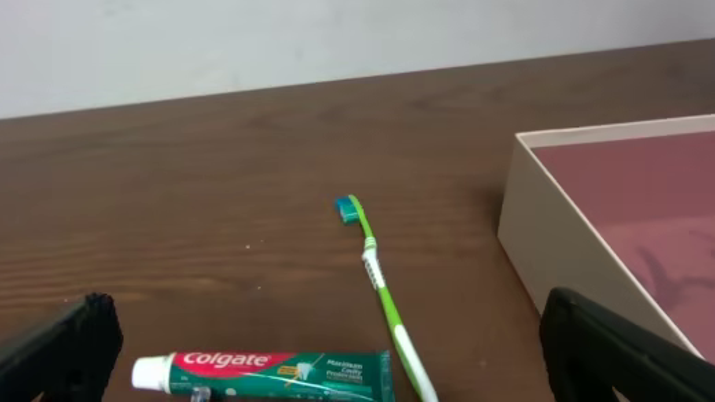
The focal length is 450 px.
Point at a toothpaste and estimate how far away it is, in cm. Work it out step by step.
Location: (292, 375)
Opposite edges: (132, 376), (390, 376)
Span in pixels = 390 - 132 = 258 px
Real span ~ 14.8 cm
Depth = focal length * real span / span in pixels = 450 * 14.8 / 258 = 25.8 cm
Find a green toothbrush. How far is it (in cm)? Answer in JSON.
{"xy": [350, 209], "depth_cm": 37.5}
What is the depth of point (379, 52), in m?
0.61
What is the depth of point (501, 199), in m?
0.38
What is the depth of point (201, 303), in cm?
31.4
